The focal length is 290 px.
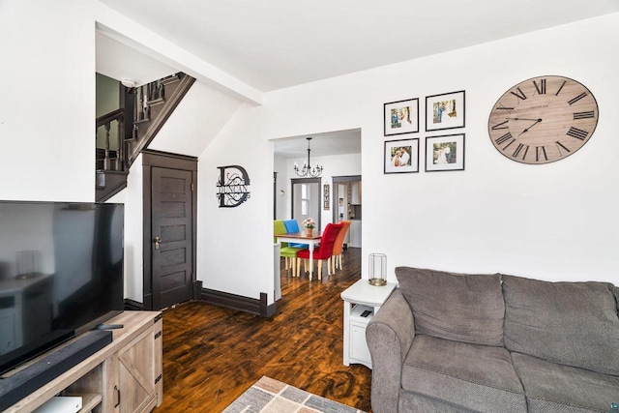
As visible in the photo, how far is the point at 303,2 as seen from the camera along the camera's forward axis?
1895mm

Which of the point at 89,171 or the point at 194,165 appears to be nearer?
the point at 89,171

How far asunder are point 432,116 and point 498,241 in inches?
47.2

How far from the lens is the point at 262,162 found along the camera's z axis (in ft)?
11.5

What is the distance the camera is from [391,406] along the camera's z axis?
1.73 m

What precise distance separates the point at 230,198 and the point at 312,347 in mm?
2078

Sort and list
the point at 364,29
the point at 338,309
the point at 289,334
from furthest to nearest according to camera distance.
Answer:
1. the point at 338,309
2. the point at 289,334
3. the point at 364,29

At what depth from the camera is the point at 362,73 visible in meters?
2.90

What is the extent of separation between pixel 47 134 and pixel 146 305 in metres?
2.46

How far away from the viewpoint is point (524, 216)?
2.26m

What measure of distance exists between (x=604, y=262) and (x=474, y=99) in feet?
5.03

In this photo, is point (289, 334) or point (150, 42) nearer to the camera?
point (150, 42)

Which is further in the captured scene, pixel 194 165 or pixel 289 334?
pixel 194 165

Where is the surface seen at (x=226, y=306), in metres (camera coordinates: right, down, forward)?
(-1.08, 1.30, 3.74)

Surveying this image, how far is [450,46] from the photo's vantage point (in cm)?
245

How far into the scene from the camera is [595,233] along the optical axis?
206 centimetres

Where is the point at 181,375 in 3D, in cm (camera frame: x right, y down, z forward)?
(-101, 133, 225)

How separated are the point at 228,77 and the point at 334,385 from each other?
300cm

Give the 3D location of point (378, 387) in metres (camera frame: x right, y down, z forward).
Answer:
(0.43, 1.12, 1.76)

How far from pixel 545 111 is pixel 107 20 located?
3237 millimetres

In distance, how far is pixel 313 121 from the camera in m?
3.17

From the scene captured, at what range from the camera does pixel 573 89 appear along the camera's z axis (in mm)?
2105

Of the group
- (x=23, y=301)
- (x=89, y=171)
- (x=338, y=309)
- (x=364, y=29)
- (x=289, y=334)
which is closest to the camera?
(x=23, y=301)
